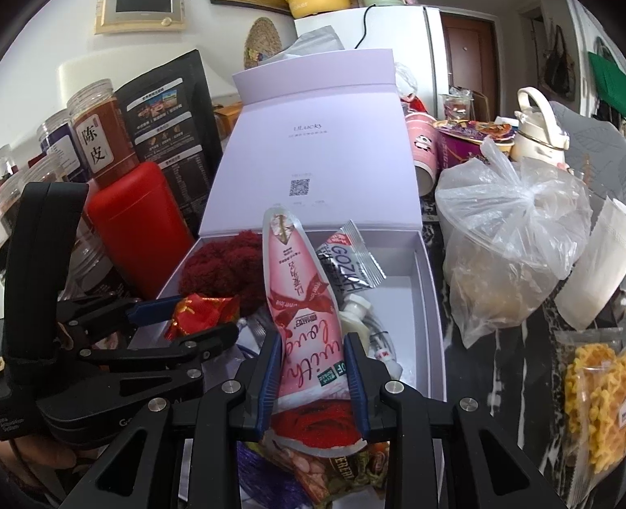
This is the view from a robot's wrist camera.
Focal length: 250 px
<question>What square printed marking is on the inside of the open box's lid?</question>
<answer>A QR code</answer>
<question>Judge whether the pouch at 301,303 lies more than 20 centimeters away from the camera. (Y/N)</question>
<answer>N</answer>
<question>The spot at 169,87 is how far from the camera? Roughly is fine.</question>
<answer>23 centimeters</answer>
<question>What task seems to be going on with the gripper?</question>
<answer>Moving a pink packet into or out of a box</answer>
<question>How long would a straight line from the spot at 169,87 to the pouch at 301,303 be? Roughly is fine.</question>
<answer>32 centimeters</answer>
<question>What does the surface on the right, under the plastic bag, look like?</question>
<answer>It is a dark, black surface with white marble-like streaks.</answer>
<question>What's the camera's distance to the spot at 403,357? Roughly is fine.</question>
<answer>17 centimeters</answer>
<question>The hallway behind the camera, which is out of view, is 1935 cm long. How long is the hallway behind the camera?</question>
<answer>The hallway behind the camera is 1935 cm long.</answer>
